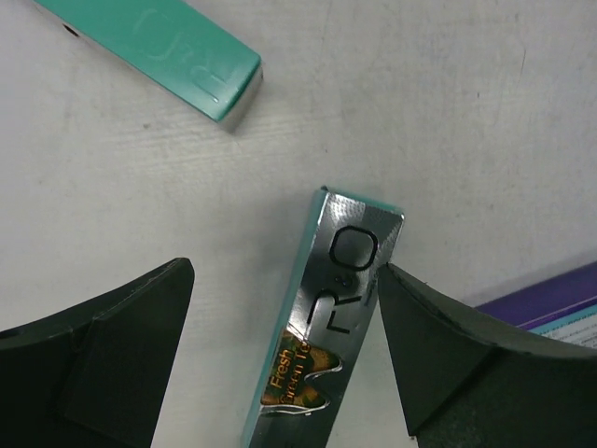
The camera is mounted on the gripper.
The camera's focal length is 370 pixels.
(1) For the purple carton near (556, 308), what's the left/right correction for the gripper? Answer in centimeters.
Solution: 16.4 centimeters to the right
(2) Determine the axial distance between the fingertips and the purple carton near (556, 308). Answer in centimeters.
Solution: 2.4 centimeters
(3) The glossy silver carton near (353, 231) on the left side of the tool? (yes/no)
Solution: No
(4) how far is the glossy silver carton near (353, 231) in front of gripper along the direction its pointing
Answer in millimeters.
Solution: 46 millimeters
